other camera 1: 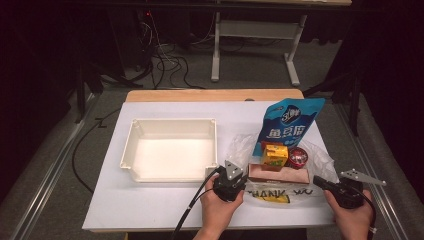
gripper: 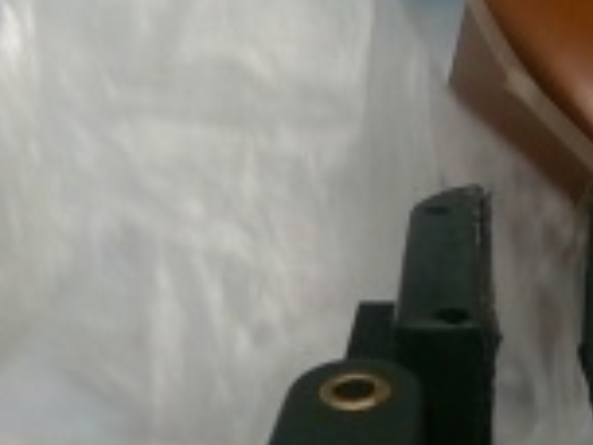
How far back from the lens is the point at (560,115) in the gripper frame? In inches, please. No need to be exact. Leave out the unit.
4
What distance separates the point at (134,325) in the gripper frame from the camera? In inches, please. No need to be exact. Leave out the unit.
5
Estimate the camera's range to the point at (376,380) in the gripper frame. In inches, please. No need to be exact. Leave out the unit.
3
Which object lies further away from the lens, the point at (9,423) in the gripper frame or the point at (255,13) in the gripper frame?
point at (255,13) in the gripper frame
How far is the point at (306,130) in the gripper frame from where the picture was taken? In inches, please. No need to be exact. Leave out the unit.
7
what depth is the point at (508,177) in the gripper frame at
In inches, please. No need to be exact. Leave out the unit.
4
